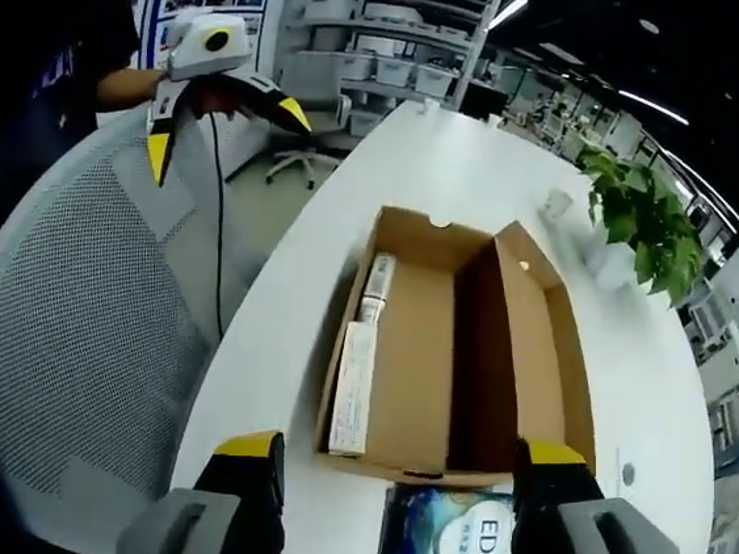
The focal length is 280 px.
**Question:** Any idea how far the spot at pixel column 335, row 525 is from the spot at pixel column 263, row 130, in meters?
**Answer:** 2.536 meters

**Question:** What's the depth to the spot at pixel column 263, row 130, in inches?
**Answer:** 79.6 inches

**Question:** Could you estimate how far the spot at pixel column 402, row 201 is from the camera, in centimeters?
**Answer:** 52.2 centimeters

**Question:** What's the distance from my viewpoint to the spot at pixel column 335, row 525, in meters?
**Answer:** 0.173 meters

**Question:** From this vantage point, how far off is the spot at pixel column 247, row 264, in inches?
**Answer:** 14.1 inches

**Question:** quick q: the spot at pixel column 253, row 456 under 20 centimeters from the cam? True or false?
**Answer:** true

